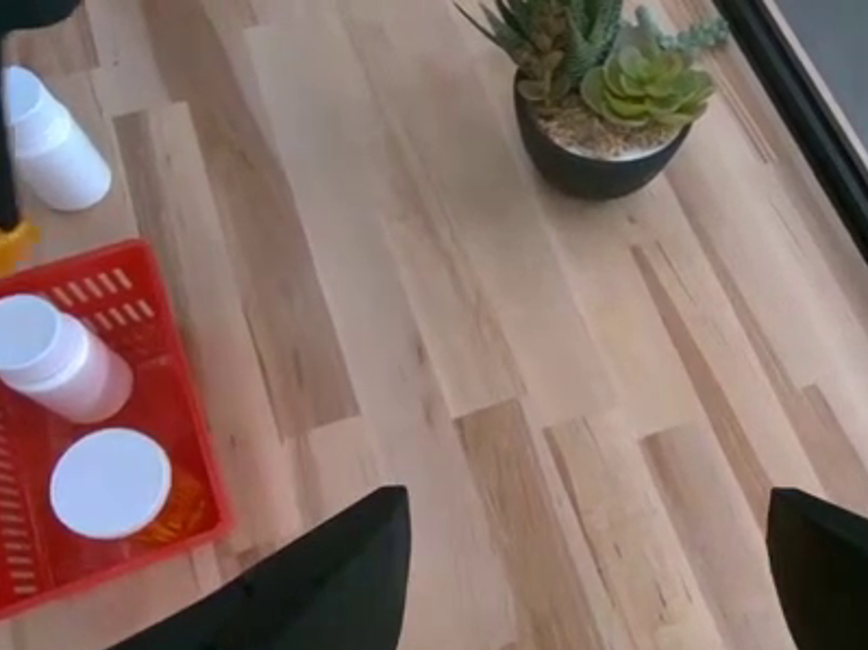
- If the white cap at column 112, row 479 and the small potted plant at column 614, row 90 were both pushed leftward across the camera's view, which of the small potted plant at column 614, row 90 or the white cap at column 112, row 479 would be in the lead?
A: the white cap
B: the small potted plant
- A: the white cap
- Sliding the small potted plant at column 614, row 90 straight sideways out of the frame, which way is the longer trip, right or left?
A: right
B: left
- B: left
